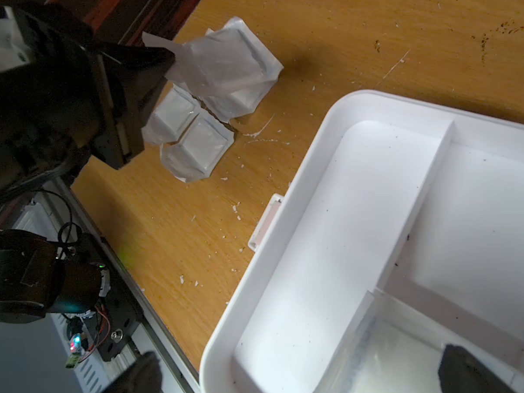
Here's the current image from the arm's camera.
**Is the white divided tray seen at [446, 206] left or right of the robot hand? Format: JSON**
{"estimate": "right"}

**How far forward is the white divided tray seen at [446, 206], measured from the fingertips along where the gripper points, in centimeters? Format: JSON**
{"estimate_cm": 9.7}

